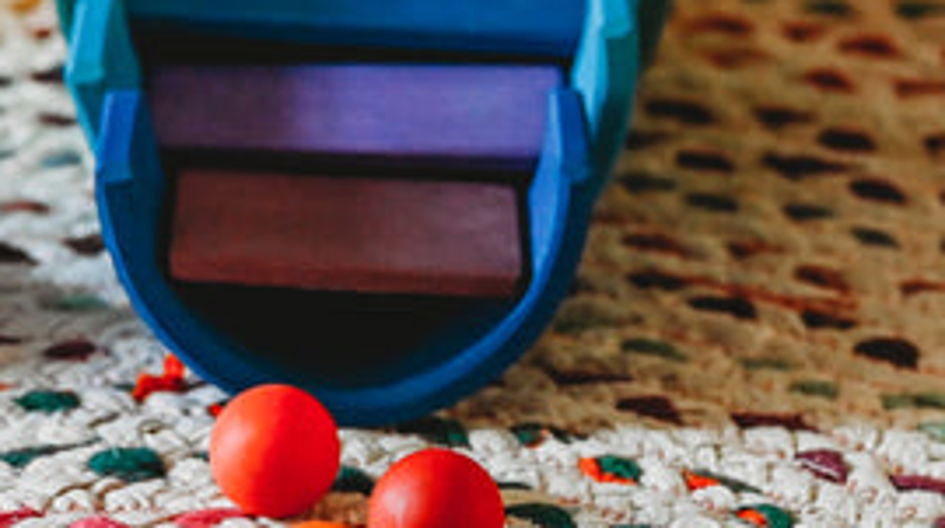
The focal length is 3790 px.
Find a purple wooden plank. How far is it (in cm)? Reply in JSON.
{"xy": [358, 110], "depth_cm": 123.1}
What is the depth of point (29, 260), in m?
1.270
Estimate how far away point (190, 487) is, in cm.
112.7
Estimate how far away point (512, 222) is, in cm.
118.6
